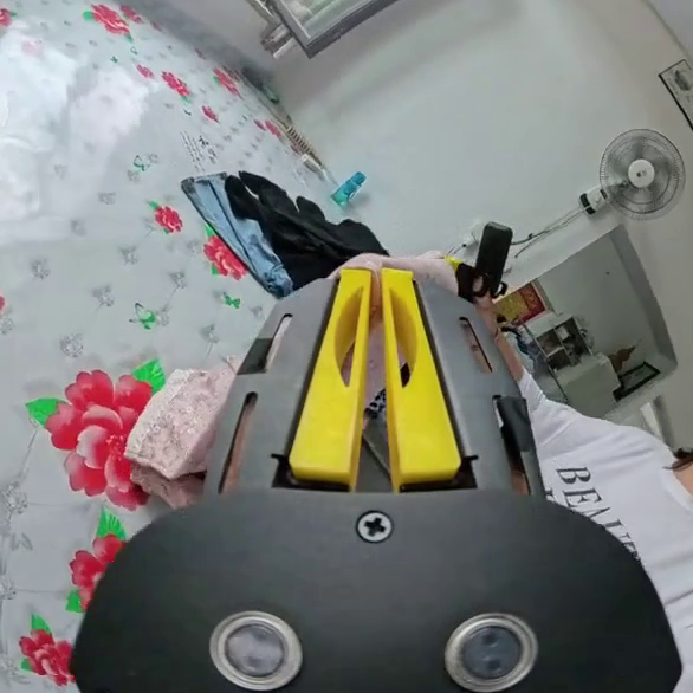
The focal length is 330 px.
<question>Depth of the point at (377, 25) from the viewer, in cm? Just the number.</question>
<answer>136.7</answer>
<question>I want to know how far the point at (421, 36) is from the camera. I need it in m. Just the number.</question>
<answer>1.318</answer>
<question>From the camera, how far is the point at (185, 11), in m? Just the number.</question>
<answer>0.958</answer>
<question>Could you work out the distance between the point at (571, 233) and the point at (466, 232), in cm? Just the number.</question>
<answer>59.4</answer>
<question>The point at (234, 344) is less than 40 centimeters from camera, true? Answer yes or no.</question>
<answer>No.</answer>
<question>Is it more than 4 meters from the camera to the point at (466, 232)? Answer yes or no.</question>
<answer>No.</answer>
